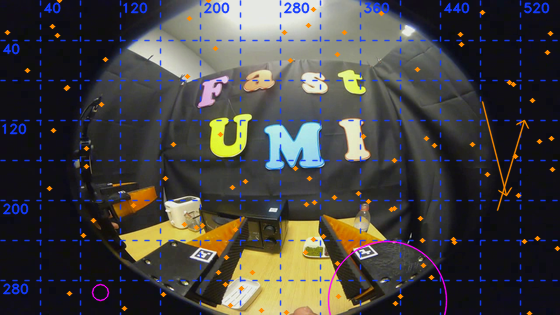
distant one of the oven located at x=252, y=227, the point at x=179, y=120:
the point at x=179, y=120
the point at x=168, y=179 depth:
89.5 centimetres
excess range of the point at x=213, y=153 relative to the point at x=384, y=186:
20.0 centimetres
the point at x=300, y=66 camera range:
85.3 centimetres
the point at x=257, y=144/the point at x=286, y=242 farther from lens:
the point at x=257, y=144
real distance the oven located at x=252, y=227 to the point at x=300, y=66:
118.9 centimetres
